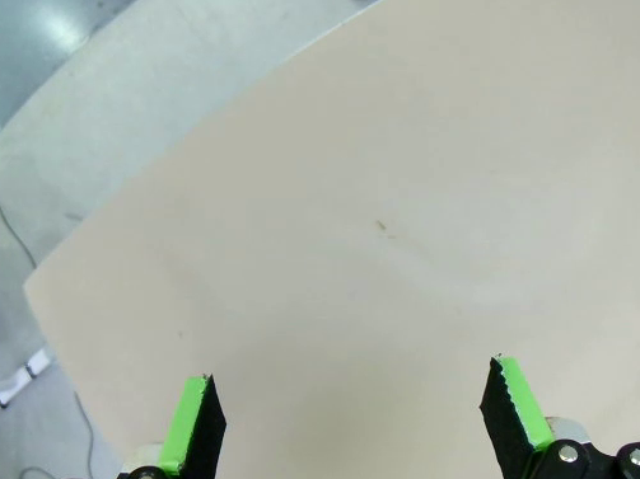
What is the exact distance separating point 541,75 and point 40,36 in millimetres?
2008

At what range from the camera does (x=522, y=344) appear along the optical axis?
34.7cm

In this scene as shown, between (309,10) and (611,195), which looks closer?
(611,195)

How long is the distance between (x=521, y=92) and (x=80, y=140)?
1551 millimetres

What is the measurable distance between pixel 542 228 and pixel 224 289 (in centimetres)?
27.5

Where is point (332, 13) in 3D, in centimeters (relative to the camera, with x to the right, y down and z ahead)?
(4.0, -75.8, 141.9)

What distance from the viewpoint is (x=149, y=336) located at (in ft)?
1.286

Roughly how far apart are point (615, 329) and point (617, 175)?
0.137 m

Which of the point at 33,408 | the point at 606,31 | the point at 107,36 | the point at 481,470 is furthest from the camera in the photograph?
the point at 107,36

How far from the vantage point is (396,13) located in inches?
15.68

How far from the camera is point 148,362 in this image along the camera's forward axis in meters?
0.389

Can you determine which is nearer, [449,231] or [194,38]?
[449,231]

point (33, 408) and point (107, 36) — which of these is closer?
point (33, 408)

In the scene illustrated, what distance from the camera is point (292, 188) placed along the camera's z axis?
390 millimetres

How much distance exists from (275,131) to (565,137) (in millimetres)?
258

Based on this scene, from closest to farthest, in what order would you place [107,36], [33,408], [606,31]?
[606,31]
[33,408]
[107,36]

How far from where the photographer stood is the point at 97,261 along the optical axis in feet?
1.340

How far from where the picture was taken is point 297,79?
0.402m

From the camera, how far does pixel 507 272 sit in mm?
357

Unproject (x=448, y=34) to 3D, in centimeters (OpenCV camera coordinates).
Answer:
(11.8, -19.1, 38.9)

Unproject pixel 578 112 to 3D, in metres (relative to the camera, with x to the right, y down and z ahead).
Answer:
(0.234, -0.119, 0.364)

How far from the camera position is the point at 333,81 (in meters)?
0.398

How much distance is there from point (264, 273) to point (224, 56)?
1.277 meters
